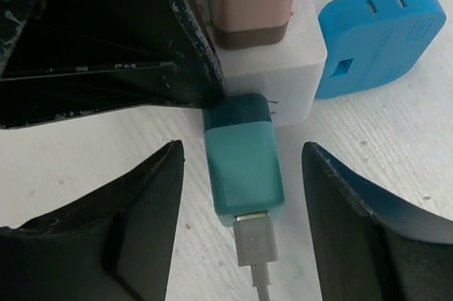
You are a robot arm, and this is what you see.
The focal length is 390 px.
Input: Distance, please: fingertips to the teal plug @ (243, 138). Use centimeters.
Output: ~1.1 cm
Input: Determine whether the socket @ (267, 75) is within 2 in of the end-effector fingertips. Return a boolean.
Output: True
